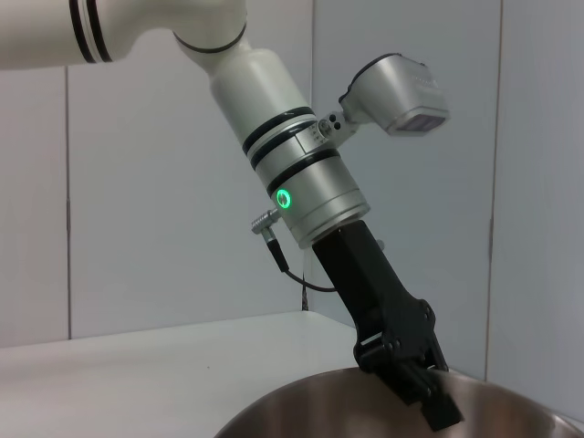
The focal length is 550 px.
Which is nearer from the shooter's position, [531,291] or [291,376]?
[531,291]

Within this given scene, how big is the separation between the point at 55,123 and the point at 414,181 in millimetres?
513

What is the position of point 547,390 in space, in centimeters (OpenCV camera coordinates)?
(27.3, 18.6, 61.1)

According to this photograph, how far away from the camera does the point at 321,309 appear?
100.4 cm

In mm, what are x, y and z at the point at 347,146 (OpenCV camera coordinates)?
(81, -121, 906)

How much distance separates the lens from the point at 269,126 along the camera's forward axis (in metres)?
0.417

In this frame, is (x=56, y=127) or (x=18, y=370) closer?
(x=18, y=370)

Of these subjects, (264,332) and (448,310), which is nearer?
(448,310)

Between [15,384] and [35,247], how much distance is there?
21.5cm

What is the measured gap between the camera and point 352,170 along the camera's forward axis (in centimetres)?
89.8

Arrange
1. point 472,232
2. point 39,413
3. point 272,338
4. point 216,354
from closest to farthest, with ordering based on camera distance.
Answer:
point 39,413 → point 472,232 → point 216,354 → point 272,338

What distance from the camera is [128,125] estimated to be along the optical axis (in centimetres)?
83.7

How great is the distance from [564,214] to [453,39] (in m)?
0.266

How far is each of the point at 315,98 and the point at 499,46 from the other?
0.393 metres

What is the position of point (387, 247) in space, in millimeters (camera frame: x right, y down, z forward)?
(134, 41, 832)

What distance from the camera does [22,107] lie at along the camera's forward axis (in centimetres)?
76.6

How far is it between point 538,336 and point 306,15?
645 millimetres

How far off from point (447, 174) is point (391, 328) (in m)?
0.385

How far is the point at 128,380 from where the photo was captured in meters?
0.667

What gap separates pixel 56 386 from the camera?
64.4 cm

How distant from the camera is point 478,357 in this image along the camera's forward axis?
692 mm

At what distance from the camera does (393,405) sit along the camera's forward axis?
40.1 centimetres

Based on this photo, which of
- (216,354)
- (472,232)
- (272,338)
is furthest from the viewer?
(272,338)
